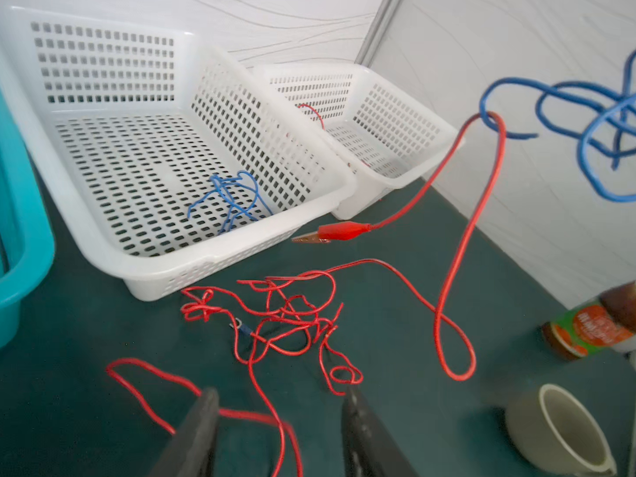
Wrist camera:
<question>Distance of the spot at [84, 399] from camera < 9 cm?</question>
<answer>No.</answer>
<question>Is the spot at [517, 356] less than 90 cm out from the lens?</question>
<answer>Yes.</answer>
<question>What's the 3D distance the spot at [260, 274] to the spot at [426, 397]? No need to be exact.</question>
<answer>The direct distance between the spot at [260, 274] and the spot at [426, 397] works out to 21 cm.</answer>
<question>Range to the spot at [371, 171]? No need to be exact.</question>
<answer>The camera's distance to the spot at [371, 171] comes out to 35 cm.</answer>
